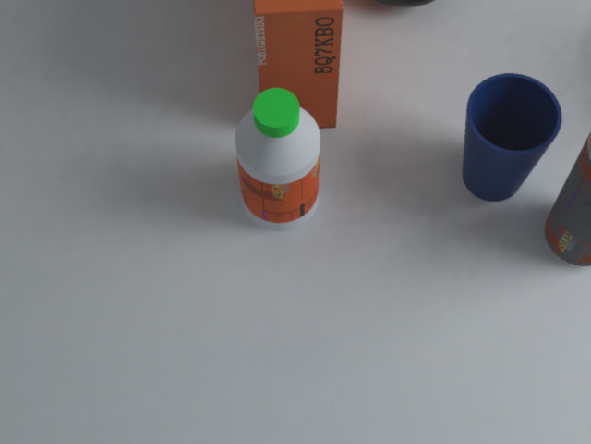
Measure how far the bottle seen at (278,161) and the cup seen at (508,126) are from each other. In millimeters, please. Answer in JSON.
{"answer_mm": 191}

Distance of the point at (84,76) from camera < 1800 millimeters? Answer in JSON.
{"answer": true}

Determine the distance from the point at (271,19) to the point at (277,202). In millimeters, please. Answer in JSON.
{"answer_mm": 128}

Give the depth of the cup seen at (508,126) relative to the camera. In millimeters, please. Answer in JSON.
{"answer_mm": 752}

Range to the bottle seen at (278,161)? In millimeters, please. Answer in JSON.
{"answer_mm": 669}

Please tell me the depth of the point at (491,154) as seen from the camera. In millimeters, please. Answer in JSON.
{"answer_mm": 689}

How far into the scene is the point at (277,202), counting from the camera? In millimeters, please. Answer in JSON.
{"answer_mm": 710}

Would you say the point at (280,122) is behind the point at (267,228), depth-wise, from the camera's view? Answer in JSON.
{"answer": false}

